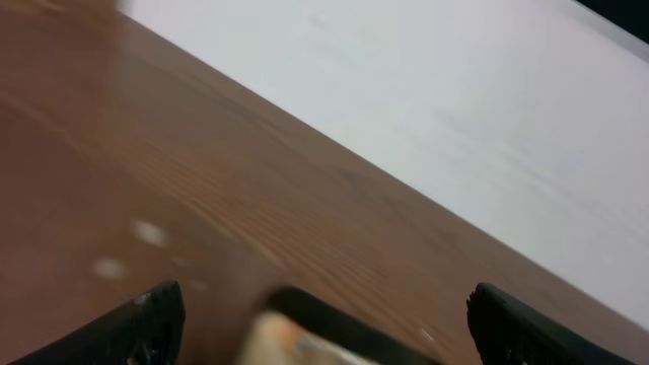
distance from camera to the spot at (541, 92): 20 in
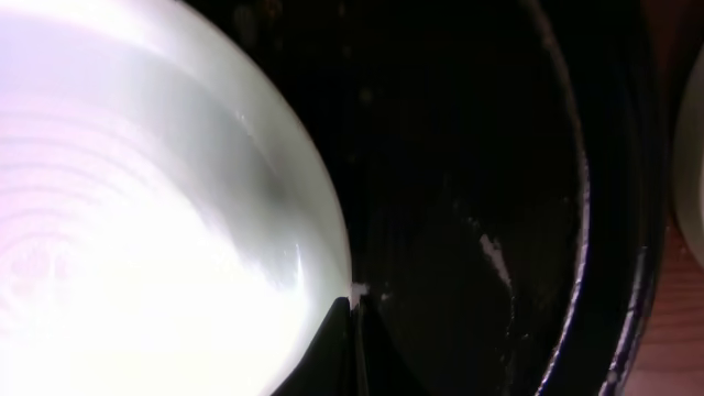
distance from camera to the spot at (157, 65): 4 in
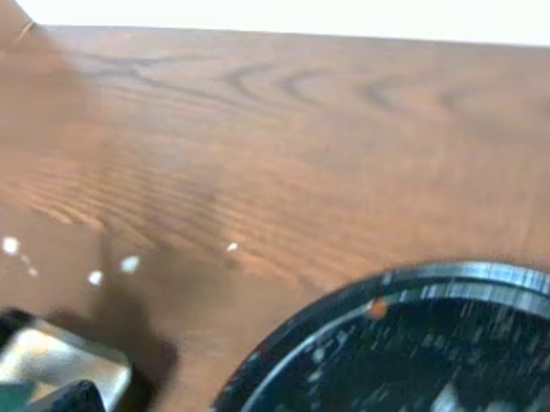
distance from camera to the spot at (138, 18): 35 in
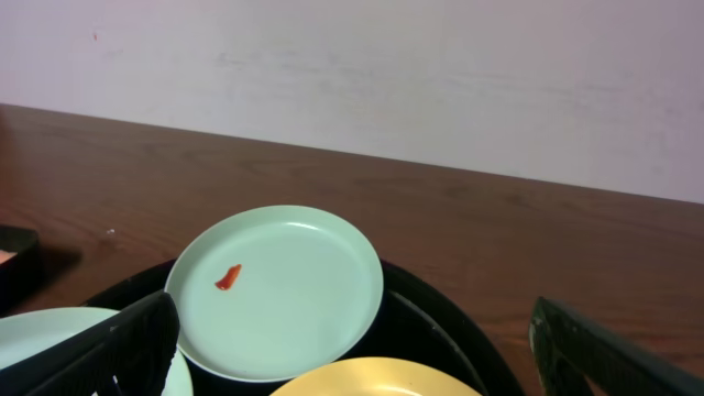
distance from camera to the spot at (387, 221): 18 in
